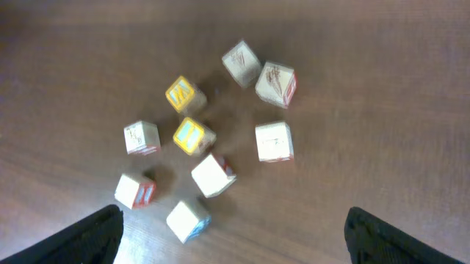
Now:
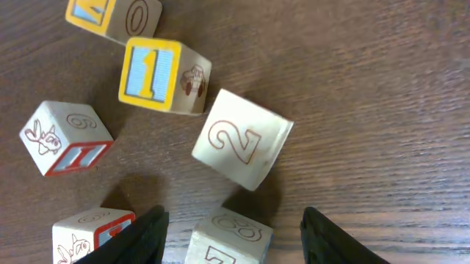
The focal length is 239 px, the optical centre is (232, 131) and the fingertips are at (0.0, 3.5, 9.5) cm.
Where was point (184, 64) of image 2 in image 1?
[203, 136]
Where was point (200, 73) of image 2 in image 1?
[208, 140]
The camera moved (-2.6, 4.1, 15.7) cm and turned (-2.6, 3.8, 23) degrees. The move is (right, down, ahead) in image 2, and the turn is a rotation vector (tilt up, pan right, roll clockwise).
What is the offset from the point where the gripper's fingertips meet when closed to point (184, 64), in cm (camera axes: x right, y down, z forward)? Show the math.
In image 1: (203, 136)
Lens distortion: small
With the camera's turn undone = (203, 136) rotated by (2.6, -3.8, -23) degrees = (189, 140)
Disparity in y = 140 − 64 = 76 px
Pixels from centre = 140 − 131 = 9 px
Depth = (focal length × move down − pixels from centre × move ahead) ÷ disparity = (239 × 4.1 − 9 × 15.7) ÷ 76 = (979.9 − 141.3) ÷ 76 = 838.6 ÷ 76 = 11.0 cm
Right of the camera = (x − centre x) × depth ÷ focal length = (184 − 232) × 11.0 ÷ 239 = -2.2 cm
Down from the camera = (y − centre y) × depth ÷ focal length = (64 − 131) × 11.0 ÷ 239 = -3.1 cm
Offset = (right, down, depth) − fingertips = (-2.2, -3.1, 11.0) − (0.0, 3.5, 9.5) = (-2.2, -6.6, 1.5) cm
Would the fingertips close on that exact spot? no
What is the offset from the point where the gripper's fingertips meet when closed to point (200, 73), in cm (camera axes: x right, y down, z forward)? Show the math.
In image 1: (208, 140)
Lens distortion: small
With the camera's turn undone = (208, 140) rotated by (2.6, -3.8, -23) degrees = (196, 141)
Disparity in y = 141 − 73 = 68 px
Pixels from centre = 141 − 131 = 10 px
Depth = (focal length × move down − pixels from centre × move ahead) ÷ disparity = (239 × 4.1 − 10 × 15.7) ÷ 68 = (979.9 − 157) ÷ 68 = 822.9 ÷ 68 = 12.1 cm
Right of the camera = (x − centre x) × depth ÷ focal length = (200 − 232) × 12.1 ÷ 239 = -1.6 cm
Down from the camera = (y − centre y) × depth ÷ focal length = (73 − 131) × 12.1 ÷ 239 = -2.9 cm
Offset = (right, down, depth) − fingertips = (-1.6, -2.9, 12.1) − (0.0, 3.5, 9.5) = (-1.6, -6.4, 2.6) cm
Would the fingertips close on that exact spot? no
